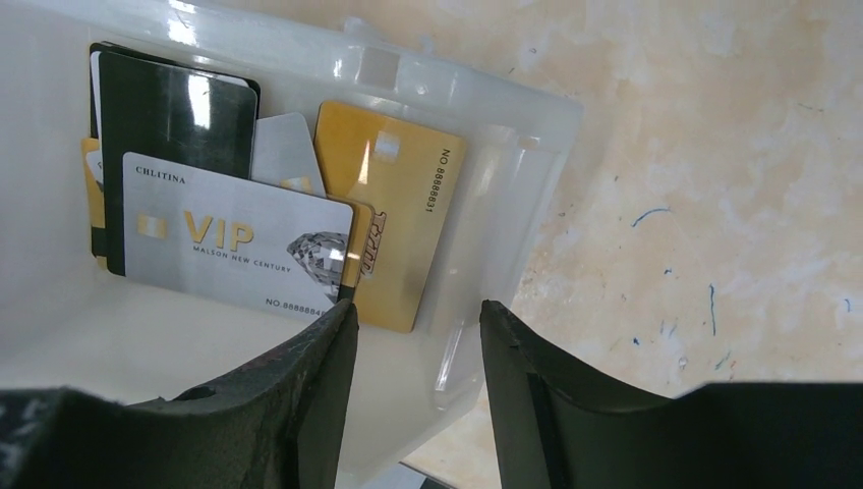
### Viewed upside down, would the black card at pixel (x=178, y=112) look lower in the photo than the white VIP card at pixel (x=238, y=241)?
Yes

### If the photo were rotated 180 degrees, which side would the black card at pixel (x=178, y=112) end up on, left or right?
Right

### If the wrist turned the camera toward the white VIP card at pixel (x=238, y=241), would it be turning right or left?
Left

